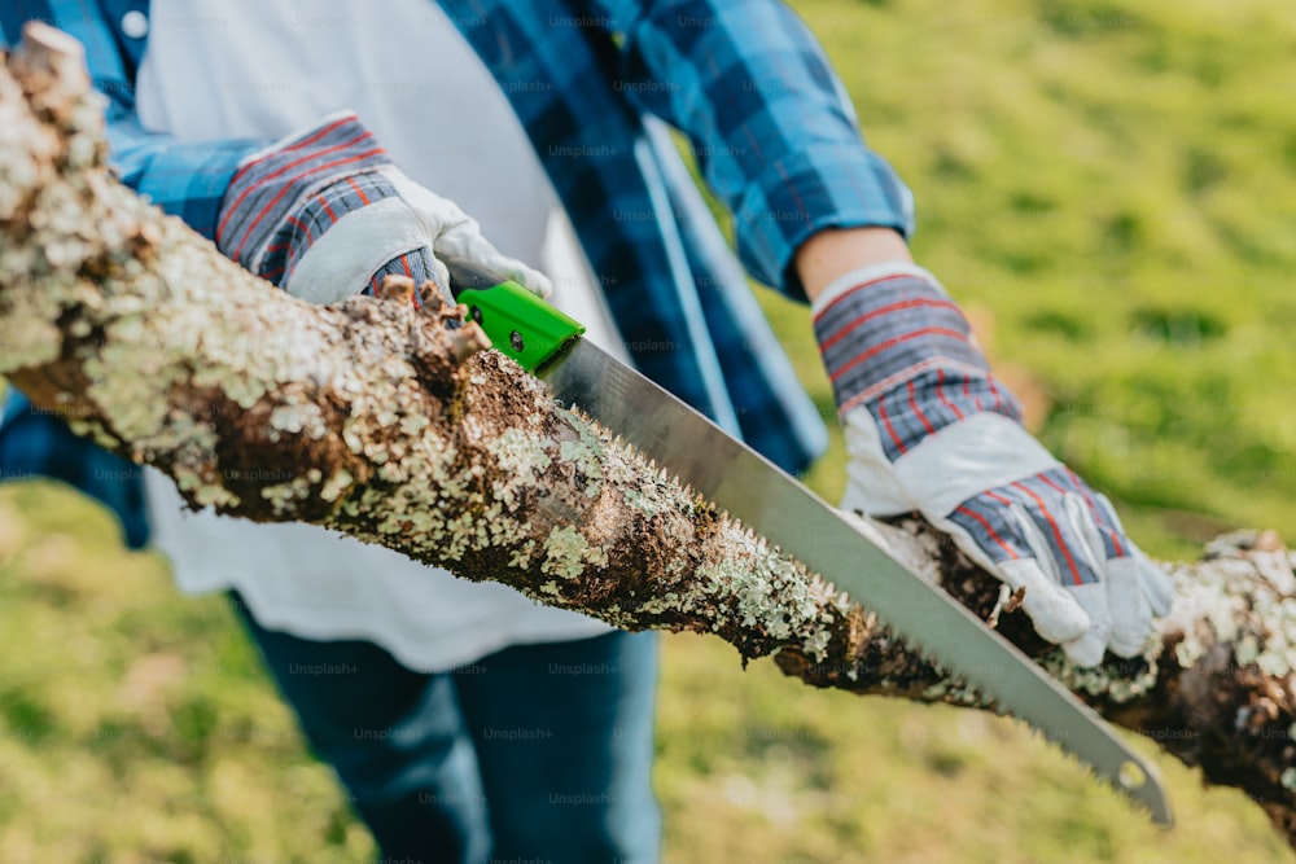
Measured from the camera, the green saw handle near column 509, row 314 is 66 centimeters away.
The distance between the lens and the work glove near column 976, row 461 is 75 centimeters.
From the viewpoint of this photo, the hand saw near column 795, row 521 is 70 centimeters away.
